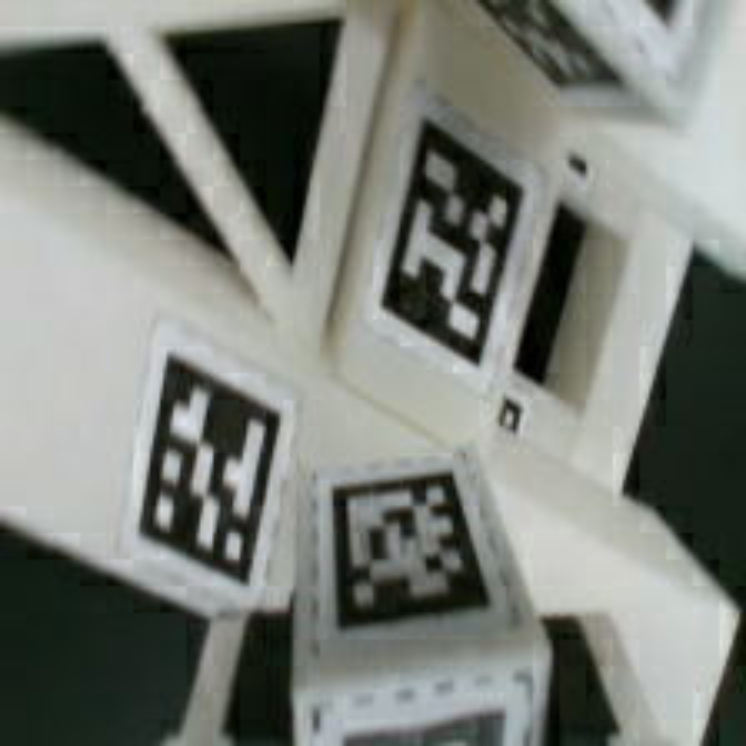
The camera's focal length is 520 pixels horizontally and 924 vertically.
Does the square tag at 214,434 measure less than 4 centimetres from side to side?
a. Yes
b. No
a
